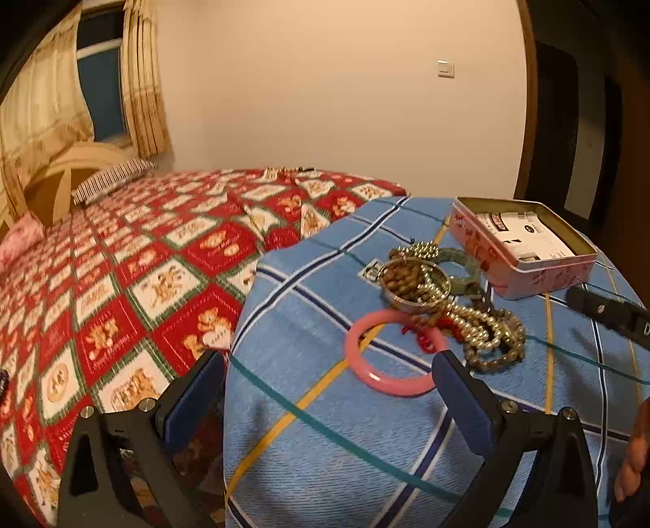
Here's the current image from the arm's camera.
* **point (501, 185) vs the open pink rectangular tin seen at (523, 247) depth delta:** 778 mm.
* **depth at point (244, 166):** 1814 mm.
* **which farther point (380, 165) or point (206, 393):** Point (380, 165).
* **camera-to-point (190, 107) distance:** 1528 mm.
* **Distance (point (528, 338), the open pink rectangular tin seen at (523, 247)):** 171 mm.
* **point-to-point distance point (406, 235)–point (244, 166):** 1910 mm.
